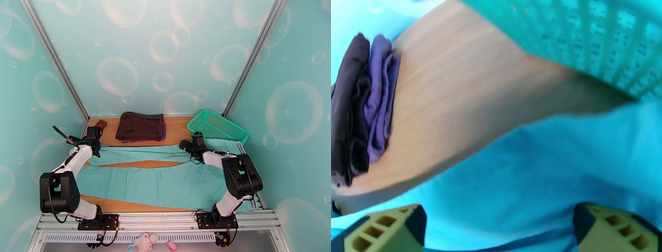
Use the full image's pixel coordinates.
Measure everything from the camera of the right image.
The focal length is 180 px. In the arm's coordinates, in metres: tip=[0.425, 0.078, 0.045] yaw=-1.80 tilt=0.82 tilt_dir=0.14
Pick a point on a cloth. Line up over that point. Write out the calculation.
Cloth: pixel (546, 166)
Spot straight below the gripper: (516, 210)
Offset right in the picture: about 0.021 m
Offset up in the picture: about 0.030 m
Picture right, in the arm's axes = (cos(yaw), sin(yaw)) = (cos(-1.80), sin(-1.80)) = (-0.227, -0.974)
Picture up, in the arm's axes = (-sin(yaw), cos(yaw)) = (0.974, -0.227)
Move = offset right * picture right + offset up * picture up = 0.021 * (-0.227, -0.974) + 0.030 * (0.974, -0.227) = (0.024, -0.027) m
Target = tip + move = (0.425, 0.078) + (0.024, -0.027) = (0.449, 0.051) m
Length of the move = sqrt(0.024^2 + (-0.027)^2) = 0.036 m
Lined up to begin with (within 0.02 m)? 0.036 >= 0.02, so no
